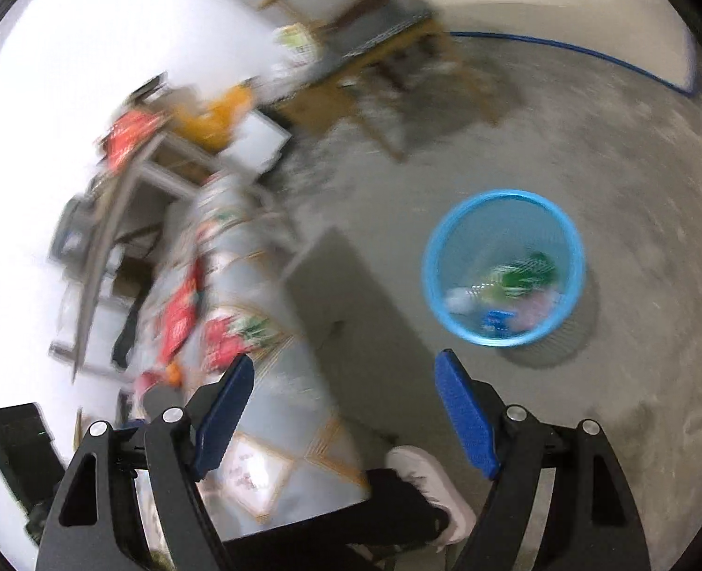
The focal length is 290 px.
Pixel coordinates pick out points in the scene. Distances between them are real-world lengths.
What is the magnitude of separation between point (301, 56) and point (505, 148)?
48.43 inches

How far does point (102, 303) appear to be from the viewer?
4.300ft

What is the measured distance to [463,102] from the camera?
794mm

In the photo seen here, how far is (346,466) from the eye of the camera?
0.212 meters

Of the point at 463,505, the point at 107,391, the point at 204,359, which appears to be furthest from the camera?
the point at 107,391

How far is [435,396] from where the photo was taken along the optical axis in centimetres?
58.2

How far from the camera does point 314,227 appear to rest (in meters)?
1.095

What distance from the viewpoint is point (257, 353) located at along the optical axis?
27.2 centimetres

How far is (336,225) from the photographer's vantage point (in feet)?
3.296

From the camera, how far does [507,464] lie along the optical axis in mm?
54

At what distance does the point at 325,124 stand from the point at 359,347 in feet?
3.634

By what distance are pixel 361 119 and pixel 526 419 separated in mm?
857

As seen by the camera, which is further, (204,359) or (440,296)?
(440,296)

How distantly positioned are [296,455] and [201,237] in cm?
41.2

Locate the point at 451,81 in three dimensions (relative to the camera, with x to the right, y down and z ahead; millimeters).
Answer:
(398, -788, 861)

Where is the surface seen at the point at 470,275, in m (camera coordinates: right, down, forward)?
(0.231, -0.019, 0.526)

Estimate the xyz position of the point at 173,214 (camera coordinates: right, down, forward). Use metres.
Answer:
(-0.916, -0.369, 1.258)

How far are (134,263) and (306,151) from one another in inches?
57.50

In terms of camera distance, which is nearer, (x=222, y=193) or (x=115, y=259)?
(x=222, y=193)

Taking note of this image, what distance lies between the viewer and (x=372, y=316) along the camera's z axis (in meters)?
0.770

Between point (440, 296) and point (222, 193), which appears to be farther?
point (222, 193)

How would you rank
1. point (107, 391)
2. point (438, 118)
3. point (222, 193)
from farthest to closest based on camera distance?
point (107, 391) → point (438, 118) → point (222, 193)
